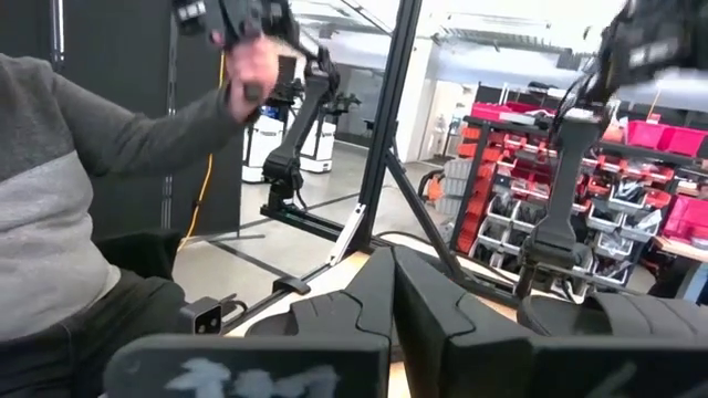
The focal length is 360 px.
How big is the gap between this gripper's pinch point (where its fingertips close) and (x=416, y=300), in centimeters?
3.4

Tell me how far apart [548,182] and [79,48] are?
2581mm

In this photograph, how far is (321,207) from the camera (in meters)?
3.355

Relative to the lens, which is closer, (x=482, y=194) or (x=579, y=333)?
(x=579, y=333)

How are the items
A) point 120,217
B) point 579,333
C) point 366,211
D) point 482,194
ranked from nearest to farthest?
1. point 579,333
2. point 366,211
3. point 120,217
4. point 482,194

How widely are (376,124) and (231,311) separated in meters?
0.446

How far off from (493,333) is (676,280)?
2613 mm

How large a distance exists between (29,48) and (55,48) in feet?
0.306

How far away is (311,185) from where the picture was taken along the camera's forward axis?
4.007m

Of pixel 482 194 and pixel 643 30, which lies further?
pixel 482 194

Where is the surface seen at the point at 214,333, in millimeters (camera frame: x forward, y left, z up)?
(433, 172, -161)

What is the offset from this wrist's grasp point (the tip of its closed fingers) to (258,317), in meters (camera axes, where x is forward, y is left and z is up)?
(0.389, 0.146, -0.145)

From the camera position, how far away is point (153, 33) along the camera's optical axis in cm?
190.6

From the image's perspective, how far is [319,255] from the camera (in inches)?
101.05

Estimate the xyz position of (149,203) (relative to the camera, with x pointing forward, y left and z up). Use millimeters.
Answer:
(2190, 1270, -18)

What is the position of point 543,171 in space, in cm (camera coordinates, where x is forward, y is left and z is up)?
(209.0, -110.9, 17.1)

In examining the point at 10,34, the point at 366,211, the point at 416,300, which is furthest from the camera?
the point at 10,34

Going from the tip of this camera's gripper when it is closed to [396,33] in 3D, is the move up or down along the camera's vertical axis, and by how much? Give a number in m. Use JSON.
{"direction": "up", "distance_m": 0.337}

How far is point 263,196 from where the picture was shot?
356.2cm

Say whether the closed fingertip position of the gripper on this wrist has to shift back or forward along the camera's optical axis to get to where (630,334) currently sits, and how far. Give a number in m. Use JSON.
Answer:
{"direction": "forward", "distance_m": 0.137}

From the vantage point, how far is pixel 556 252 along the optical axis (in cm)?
62.6

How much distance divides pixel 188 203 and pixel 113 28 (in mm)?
1061

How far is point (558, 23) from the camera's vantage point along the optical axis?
3841 millimetres

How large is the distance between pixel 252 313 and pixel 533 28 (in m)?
4.631

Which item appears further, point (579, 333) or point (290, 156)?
point (290, 156)

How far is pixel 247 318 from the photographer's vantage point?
0.490 meters

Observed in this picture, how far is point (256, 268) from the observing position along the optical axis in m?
2.242
